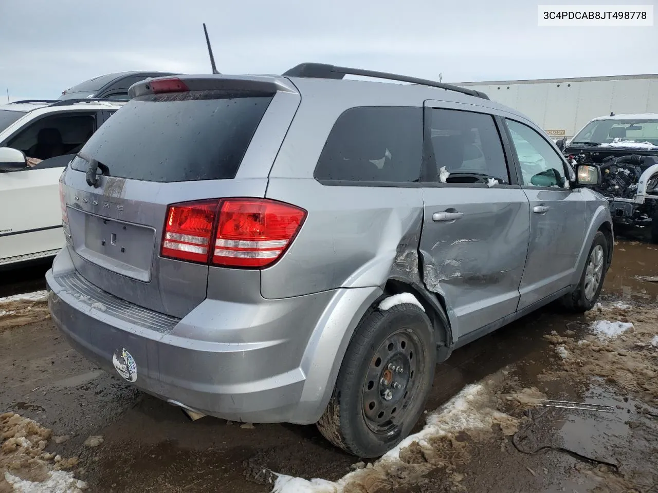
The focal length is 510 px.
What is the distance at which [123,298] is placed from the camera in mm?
2283

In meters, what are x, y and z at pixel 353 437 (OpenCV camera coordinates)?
(0.11, 0.87, 2.32)

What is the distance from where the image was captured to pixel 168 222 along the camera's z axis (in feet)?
6.63

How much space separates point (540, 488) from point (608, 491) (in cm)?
30

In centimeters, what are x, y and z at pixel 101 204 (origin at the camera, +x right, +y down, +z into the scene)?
(-105, -20, 236)

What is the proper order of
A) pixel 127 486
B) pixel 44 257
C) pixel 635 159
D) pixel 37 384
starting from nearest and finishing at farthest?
pixel 127 486 < pixel 37 384 < pixel 44 257 < pixel 635 159

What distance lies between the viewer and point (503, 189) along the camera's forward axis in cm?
319

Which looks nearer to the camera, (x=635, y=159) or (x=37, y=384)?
(x=37, y=384)

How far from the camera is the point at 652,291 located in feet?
18.1

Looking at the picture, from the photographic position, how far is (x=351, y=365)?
7.26ft

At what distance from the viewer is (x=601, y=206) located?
14.8 feet

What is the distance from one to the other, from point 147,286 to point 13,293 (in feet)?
11.5

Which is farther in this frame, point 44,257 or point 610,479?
point 44,257

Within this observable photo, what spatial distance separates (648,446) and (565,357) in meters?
1.09

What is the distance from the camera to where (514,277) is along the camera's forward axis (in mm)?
3328

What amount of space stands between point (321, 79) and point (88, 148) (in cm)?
136

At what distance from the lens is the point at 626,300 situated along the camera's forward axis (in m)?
5.18

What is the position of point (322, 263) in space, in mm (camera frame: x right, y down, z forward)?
(-28, 69, 2053)

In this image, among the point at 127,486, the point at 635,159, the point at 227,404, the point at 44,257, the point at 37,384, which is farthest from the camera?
the point at 635,159

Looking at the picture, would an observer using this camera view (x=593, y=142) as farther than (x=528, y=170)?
Yes

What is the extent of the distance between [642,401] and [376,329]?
6.72ft

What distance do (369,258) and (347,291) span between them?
198mm

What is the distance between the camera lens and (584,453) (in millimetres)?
2635
